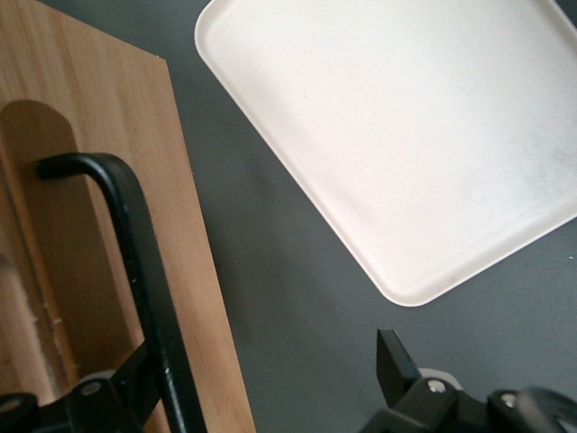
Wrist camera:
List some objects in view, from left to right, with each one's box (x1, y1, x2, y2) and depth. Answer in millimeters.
wooden board: [0, 0, 254, 432]; 152 mm
wooden board: [0, 255, 56, 404]; 117 mm
white plastic tray: [196, 0, 577, 306]; 335 mm

